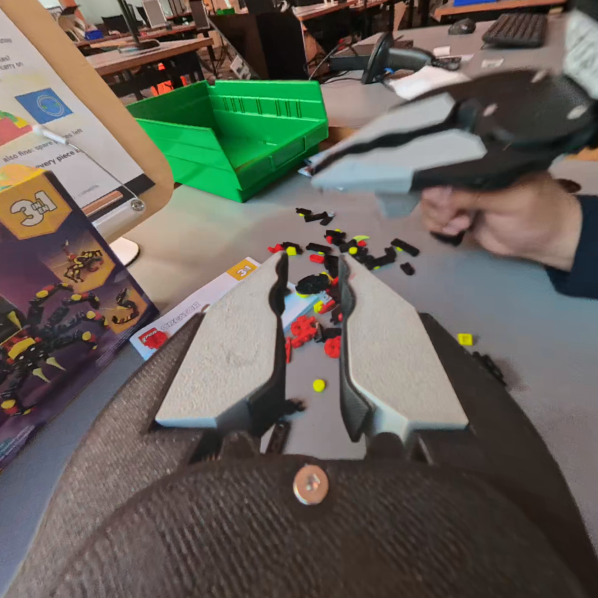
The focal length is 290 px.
measured depth of the point at 34,318 = 19.8 centimeters
measured depth of the point at 183,116 = 54.8 centimeters
measured depth of the point at 137,94 = 160.1 centimeters
measured depth of the point at 531,161 = 14.4 centimeters
measured depth of the point at 530,52 = 64.9 centimeters
measured depth of the point at 365,323 = 8.9 centimeters
range to the point at 209,223 = 38.4 centimeters
